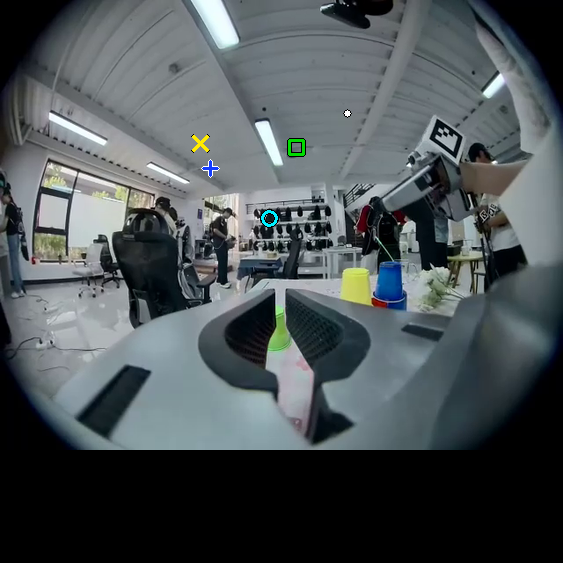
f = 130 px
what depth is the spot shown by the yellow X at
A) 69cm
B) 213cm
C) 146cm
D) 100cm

B

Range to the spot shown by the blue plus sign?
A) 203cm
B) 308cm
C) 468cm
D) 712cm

B

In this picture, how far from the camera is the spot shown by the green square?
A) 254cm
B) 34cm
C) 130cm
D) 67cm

A

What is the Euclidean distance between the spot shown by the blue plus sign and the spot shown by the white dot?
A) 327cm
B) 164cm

A

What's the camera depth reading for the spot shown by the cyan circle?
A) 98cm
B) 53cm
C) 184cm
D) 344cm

D

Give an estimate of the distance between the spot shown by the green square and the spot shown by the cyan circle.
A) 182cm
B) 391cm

A

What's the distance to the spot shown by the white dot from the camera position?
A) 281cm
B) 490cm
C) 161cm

C

